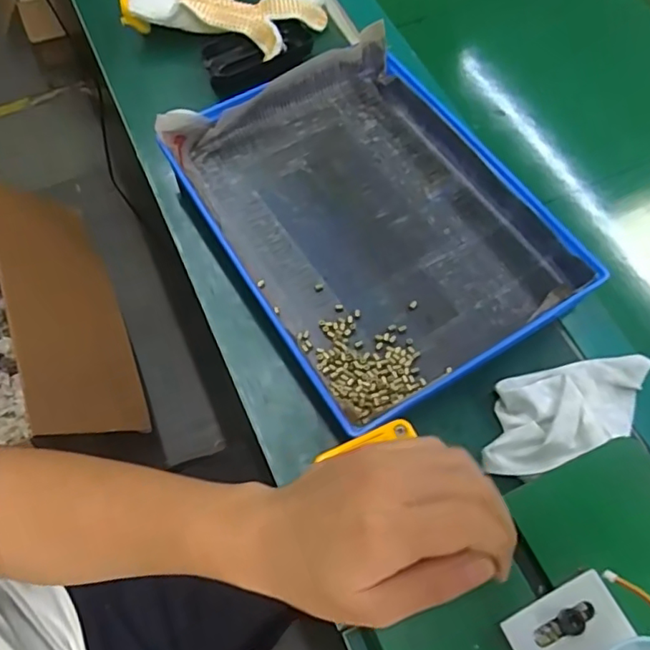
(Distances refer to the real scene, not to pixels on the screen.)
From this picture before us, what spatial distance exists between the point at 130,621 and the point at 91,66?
5.646ft

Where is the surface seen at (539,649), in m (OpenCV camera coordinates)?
(0.109, 0.164, 0.285)

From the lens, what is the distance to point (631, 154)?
56.2cm

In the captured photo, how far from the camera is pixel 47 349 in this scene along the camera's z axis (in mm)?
1252

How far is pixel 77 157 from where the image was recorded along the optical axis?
1.522m

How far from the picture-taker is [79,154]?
4.993ft

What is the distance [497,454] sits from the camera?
0.393 metres

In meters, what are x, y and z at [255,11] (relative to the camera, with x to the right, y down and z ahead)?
(-0.073, -0.330, 0.593)

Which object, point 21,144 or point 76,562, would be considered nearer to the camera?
point 76,562

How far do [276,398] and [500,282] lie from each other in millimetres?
204

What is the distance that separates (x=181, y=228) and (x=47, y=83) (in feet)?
4.919

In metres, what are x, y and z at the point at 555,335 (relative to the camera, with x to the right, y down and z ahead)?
(0.184, 0.008, 0.450)

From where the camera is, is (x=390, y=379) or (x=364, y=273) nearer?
(x=390, y=379)

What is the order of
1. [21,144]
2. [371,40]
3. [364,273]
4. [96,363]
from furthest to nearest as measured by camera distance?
[21,144]
[96,363]
[371,40]
[364,273]

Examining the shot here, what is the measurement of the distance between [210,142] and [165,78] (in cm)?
12.3

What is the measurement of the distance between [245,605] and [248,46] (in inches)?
22.66

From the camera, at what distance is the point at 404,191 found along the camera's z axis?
19.88 inches

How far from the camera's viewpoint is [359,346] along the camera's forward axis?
0.434 meters

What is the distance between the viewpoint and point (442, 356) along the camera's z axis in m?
0.429

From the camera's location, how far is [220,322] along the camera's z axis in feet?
1.491

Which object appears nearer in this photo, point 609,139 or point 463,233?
point 463,233

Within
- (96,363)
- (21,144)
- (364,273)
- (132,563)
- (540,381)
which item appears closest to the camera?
(132,563)

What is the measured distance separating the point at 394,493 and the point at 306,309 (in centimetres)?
21.6
